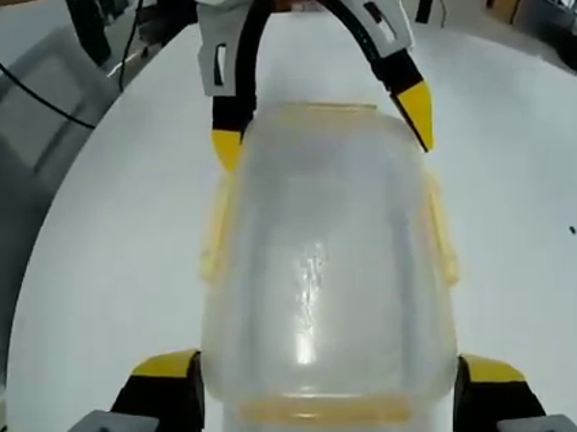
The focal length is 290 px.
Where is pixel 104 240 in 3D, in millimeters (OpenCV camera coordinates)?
(-173, 20, 229)

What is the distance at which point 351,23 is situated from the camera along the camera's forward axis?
0.434ft

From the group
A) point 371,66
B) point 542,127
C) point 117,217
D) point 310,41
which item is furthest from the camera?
point 310,41

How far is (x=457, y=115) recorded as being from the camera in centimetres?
28.5

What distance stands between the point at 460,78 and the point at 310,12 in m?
0.343

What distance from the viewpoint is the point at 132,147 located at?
293 millimetres

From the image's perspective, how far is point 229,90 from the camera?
0.540 ft

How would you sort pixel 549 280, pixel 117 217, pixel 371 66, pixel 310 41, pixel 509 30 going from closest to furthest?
1. pixel 371 66
2. pixel 549 280
3. pixel 117 217
4. pixel 310 41
5. pixel 509 30

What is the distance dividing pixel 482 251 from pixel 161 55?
0.569m

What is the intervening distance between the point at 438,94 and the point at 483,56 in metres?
0.243

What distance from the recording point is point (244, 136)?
182 millimetres

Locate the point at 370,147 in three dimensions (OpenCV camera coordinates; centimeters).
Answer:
(5.3, -4.5, 18.1)

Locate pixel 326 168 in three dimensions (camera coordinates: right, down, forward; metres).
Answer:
(0.024, -0.031, 0.184)

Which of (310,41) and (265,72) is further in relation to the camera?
(310,41)

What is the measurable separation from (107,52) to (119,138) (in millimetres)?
2907

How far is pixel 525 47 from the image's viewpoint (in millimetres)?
2162

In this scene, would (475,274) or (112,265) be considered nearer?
(475,274)

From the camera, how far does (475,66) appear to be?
36.2 centimetres

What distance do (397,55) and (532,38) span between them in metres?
4.633

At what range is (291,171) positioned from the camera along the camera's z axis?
0.186 m

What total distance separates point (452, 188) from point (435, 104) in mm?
134

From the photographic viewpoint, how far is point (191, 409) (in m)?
0.073
